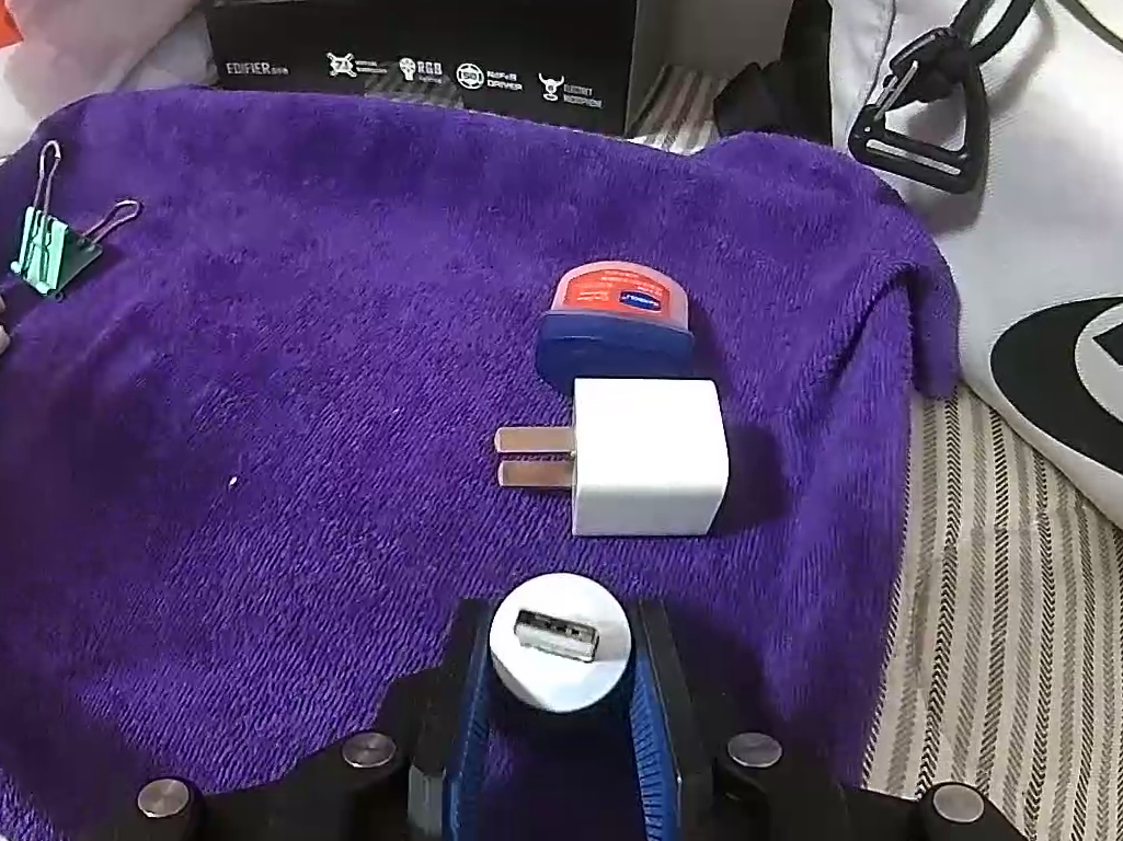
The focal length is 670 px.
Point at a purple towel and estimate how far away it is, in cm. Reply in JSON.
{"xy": [215, 503], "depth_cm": 14.2}
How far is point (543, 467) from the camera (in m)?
0.14
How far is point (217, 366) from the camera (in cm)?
16.6
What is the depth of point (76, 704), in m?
0.11
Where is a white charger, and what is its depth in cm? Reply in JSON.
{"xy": [641, 459], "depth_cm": 12.1}
